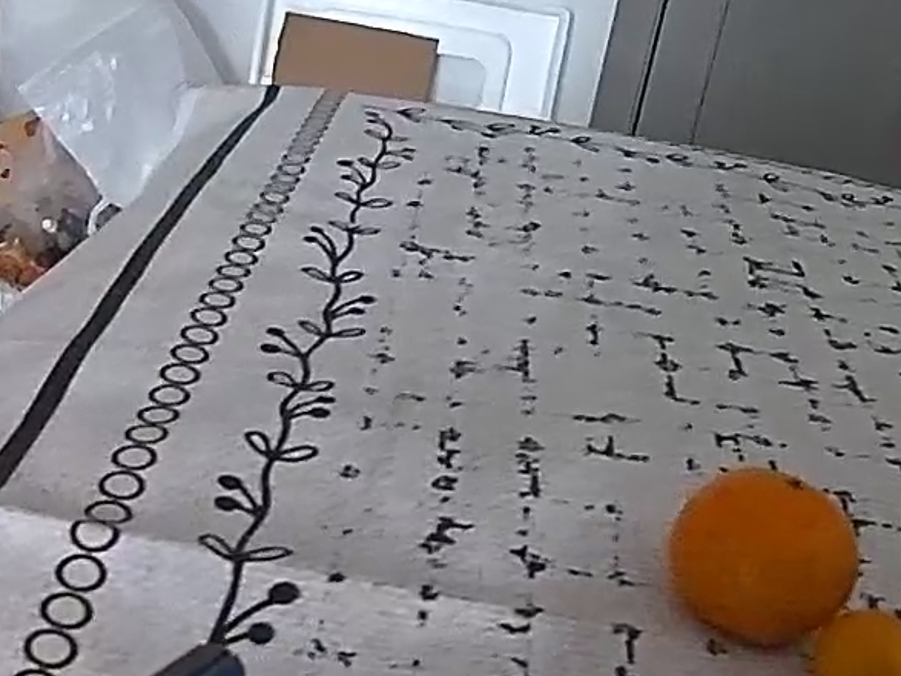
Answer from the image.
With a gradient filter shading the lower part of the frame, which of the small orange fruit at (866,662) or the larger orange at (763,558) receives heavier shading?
the small orange fruit
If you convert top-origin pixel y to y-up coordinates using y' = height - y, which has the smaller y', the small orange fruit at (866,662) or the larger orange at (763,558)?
the small orange fruit
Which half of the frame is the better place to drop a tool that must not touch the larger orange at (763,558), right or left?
left
